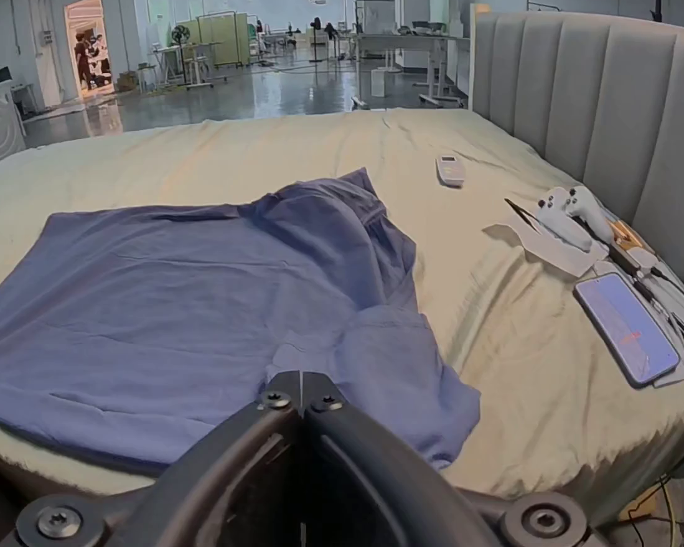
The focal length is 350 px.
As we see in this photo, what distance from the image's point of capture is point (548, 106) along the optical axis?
2.192ft

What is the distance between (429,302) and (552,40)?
0.683 meters

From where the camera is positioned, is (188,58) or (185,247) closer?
(185,247)

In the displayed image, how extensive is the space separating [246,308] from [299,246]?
0.419 ft

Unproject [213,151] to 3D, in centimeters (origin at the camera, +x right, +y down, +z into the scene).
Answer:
(-32.2, -30.3, 80.8)

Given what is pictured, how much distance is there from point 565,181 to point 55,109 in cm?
787.0

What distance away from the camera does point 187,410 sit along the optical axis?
0.279m

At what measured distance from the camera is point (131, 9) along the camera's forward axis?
14.741 feet

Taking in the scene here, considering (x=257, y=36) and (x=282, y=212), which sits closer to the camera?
(x=282, y=212)

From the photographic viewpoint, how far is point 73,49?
4.693m

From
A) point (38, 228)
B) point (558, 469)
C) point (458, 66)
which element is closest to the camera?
point (558, 469)

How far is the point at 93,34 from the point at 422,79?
644.8 centimetres

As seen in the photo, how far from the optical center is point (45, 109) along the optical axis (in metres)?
4.836

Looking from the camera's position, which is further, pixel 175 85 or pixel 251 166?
pixel 175 85

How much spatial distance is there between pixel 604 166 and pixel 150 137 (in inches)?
48.63

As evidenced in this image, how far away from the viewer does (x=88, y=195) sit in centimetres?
62.7

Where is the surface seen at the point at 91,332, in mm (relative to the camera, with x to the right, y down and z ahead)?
(-285, 78, 338)

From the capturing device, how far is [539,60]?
653 mm

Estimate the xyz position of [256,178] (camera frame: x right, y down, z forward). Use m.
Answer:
(-0.168, -0.187, 0.666)

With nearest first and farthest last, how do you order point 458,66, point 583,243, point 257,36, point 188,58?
point 583,243 → point 458,66 → point 188,58 → point 257,36

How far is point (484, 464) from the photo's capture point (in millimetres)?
246

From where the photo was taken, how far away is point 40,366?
0.284 meters

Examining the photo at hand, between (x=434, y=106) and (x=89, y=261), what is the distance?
3500 mm
